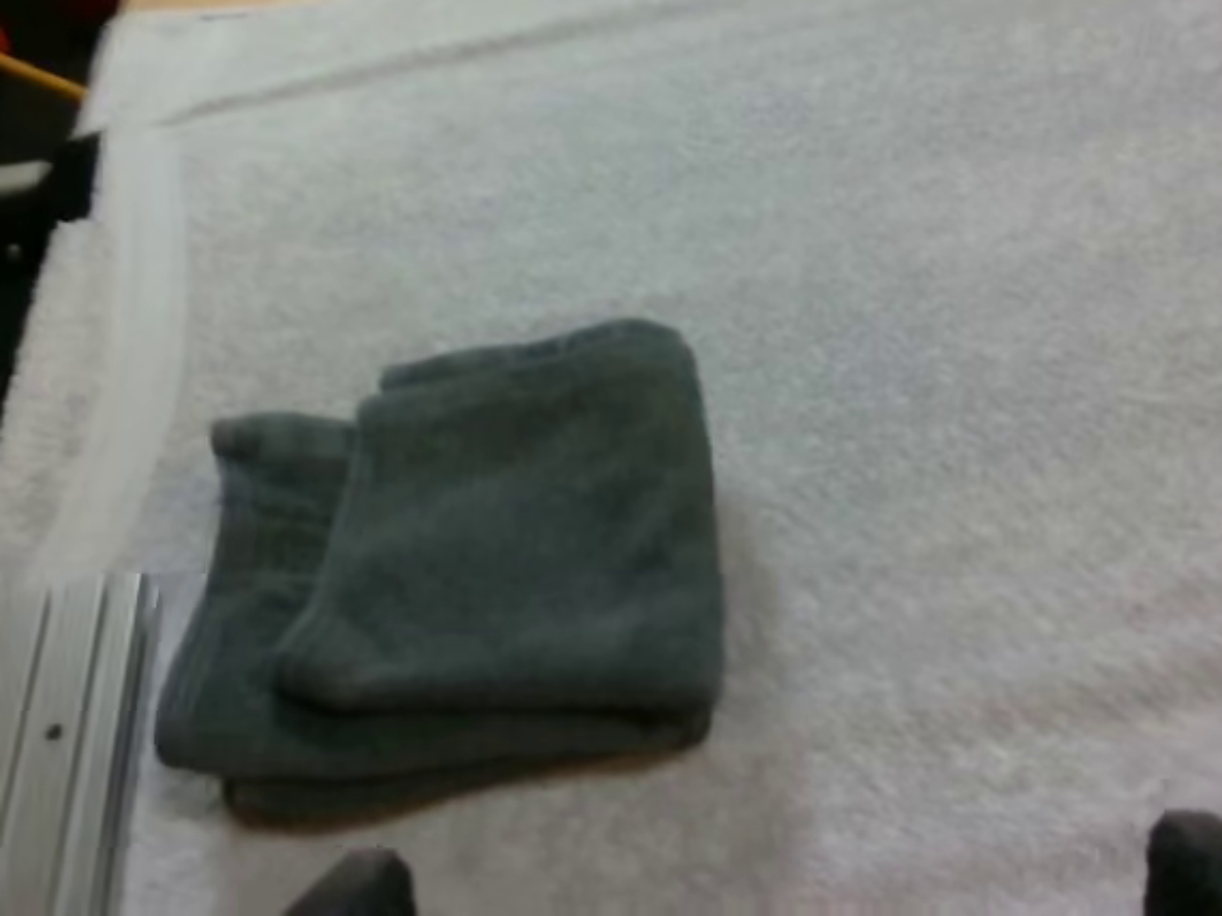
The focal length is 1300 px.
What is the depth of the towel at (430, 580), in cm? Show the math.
True size ≈ 15.9 cm
Opposite edges: (187, 634), (712, 519)
Size in the image = sqrt((712 - 187)^2 + (634 - 519)^2) = 537 px
Depth = focal length * true size / size in the image = 1300 * 15.9 / 537 = 38.5 cm
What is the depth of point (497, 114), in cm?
58.2
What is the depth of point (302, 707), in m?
0.38
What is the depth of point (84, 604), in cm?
42.9
